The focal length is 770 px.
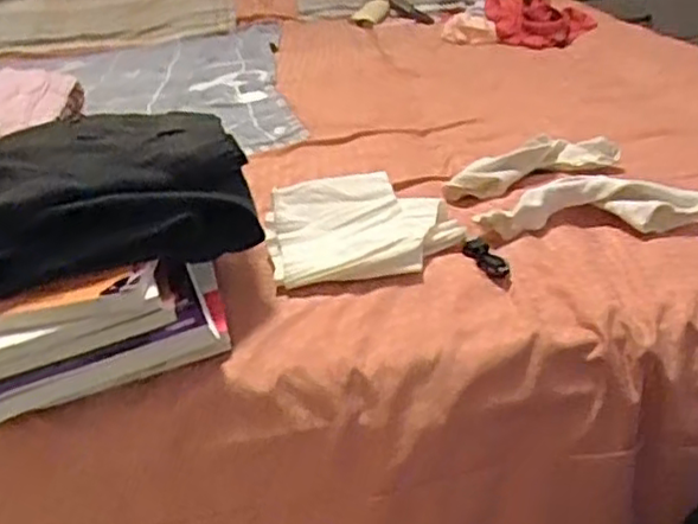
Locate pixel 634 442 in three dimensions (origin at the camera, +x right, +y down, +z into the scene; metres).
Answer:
(0.207, 0.131, 0.545)

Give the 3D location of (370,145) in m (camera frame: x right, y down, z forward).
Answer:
(0.027, -0.143, 0.952)

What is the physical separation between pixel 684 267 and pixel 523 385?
0.544ft

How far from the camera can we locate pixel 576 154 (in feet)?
2.64

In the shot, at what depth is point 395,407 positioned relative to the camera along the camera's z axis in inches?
21.21

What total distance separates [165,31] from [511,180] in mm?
1793

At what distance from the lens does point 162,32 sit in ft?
7.62

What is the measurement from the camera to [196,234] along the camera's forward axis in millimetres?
550

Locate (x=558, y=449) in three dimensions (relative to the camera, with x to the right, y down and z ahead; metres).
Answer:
(0.151, 0.136, 0.544)

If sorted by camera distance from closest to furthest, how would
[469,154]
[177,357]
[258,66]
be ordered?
[177,357] → [469,154] → [258,66]

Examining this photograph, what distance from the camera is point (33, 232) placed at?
0.53 m

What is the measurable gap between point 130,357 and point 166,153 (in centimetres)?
14.7

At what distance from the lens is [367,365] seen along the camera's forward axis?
1.786 ft

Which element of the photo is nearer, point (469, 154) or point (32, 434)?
point (32, 434)

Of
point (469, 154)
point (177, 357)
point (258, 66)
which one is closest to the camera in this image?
point (177, 357)

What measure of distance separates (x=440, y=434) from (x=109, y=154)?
311mm

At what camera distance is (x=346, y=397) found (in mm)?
537

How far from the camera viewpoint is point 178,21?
232.2 centimetres

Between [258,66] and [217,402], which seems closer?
[217,402]

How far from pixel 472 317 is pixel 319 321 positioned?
112 mm

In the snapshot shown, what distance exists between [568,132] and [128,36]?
5.154 ft

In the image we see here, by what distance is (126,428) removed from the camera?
53.9 cm

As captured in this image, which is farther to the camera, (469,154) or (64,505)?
(469,154)
